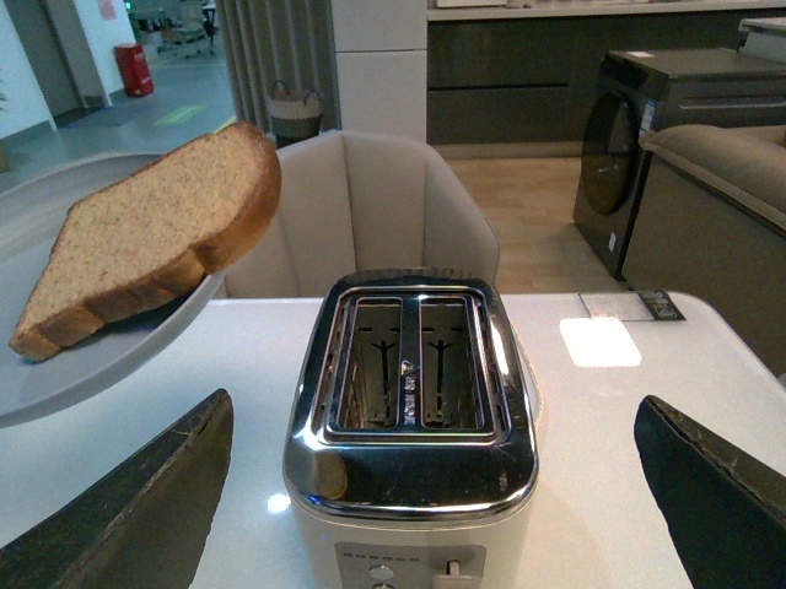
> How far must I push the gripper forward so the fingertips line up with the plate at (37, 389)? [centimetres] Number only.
9.5
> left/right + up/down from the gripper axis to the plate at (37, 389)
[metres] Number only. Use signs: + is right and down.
[-0.171, 0.077]
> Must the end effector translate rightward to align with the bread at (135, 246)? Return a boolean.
false
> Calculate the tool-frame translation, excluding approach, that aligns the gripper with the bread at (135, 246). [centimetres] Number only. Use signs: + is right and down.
[-13.6, 2.8]
